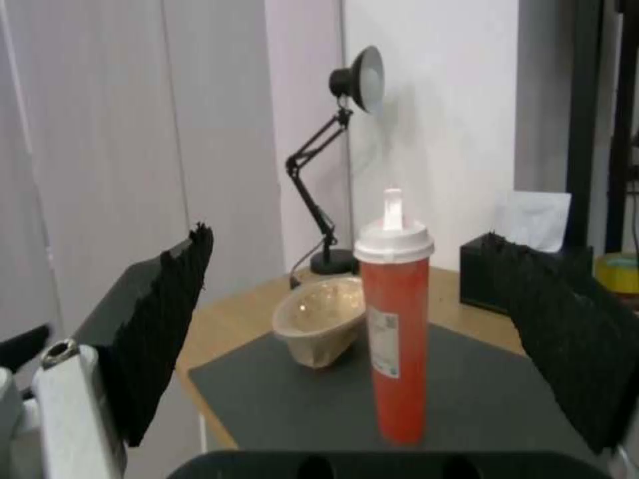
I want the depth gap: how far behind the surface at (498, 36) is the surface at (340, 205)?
Something like 43.7 cm.
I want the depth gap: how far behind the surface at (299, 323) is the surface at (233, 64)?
Something like 66.8 cm.
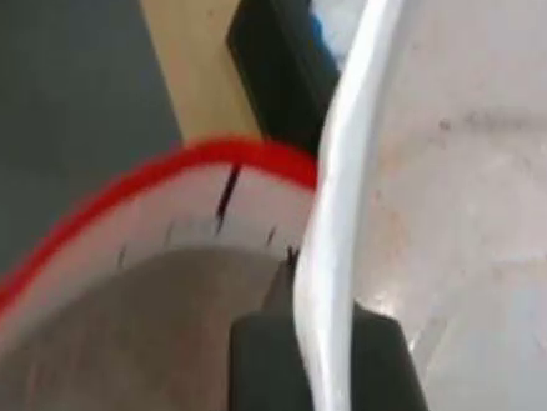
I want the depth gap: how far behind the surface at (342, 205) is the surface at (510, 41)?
Something like 5.5 cm.
